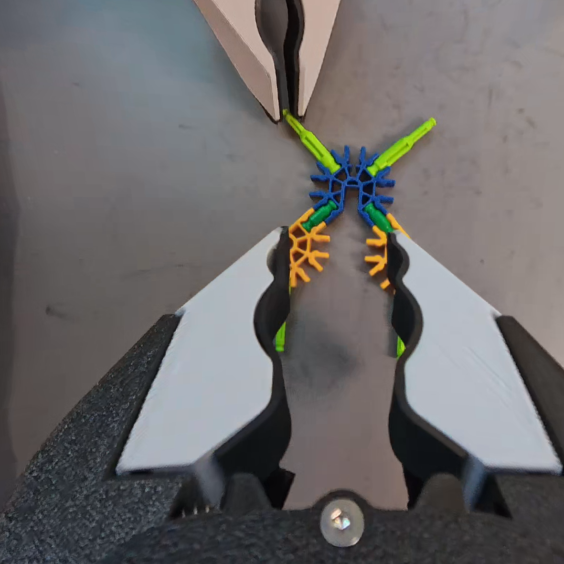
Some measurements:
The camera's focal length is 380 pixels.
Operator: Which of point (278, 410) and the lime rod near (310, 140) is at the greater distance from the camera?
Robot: lime rod near (310, 140)
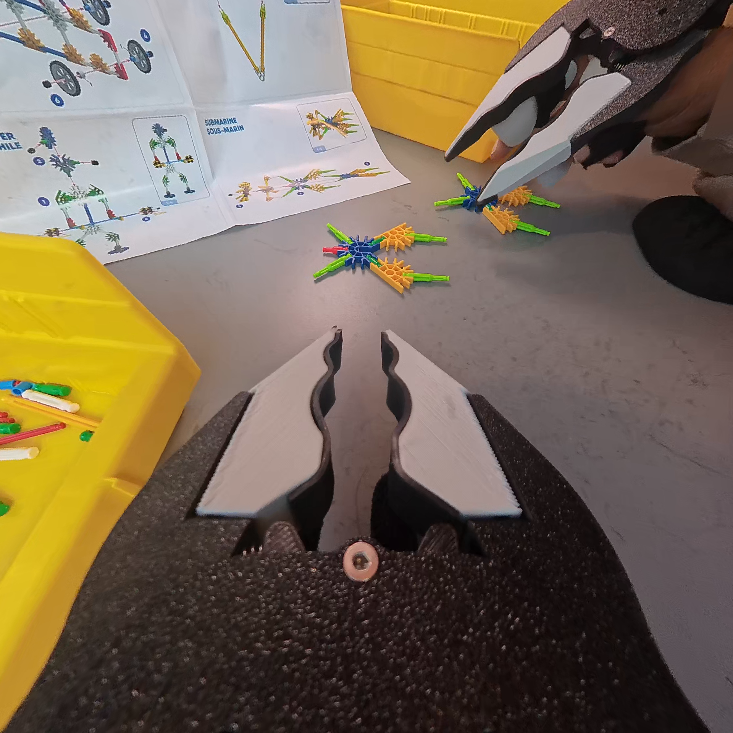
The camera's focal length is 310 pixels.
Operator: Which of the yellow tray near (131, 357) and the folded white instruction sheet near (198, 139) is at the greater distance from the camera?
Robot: folded white instruction sheet
